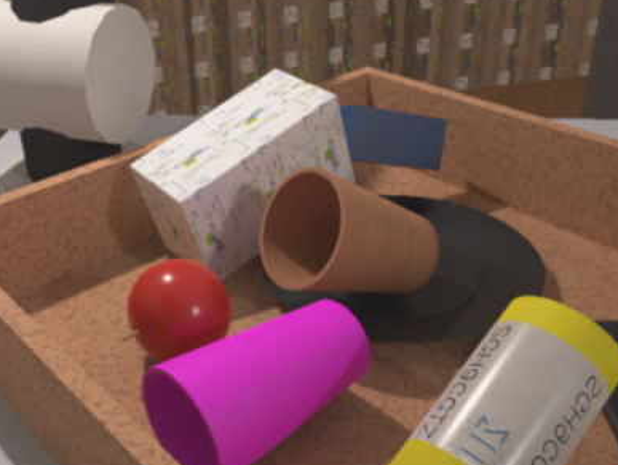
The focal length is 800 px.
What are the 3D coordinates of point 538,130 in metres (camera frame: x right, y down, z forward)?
(0.159, -0.071, 0.592)

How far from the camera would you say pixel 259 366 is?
0.377 meters

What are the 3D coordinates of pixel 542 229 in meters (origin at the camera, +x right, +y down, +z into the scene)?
(0.165, -0.002, 0.606)

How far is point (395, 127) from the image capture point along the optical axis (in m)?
0.587

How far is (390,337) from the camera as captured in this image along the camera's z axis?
0.470 meters

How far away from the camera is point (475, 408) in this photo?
33.9cm

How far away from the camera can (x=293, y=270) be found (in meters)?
0.490

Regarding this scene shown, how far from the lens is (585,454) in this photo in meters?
0.415

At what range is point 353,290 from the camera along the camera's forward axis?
1.578 feet

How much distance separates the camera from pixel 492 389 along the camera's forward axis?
34.2 cm

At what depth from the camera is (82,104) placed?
537 mm

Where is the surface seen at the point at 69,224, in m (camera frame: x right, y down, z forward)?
(-0.164, -0.005, 0.534)
